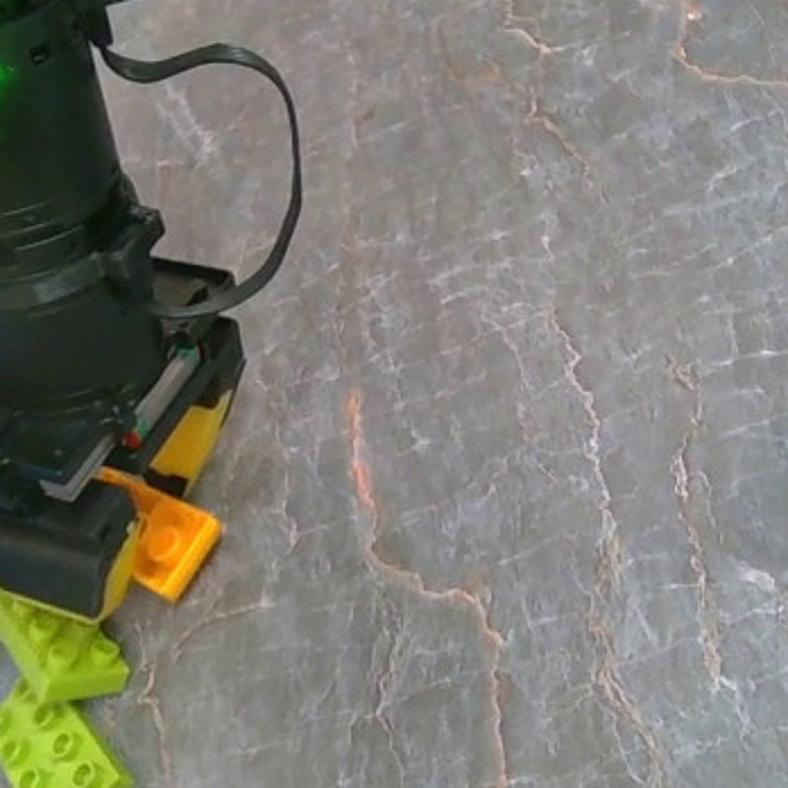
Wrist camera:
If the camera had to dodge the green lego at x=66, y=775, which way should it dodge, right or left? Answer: Right.
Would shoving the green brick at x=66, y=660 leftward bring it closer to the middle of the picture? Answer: No.
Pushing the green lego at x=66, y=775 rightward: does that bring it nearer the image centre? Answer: Yes.
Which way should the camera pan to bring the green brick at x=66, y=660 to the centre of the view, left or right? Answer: Left.
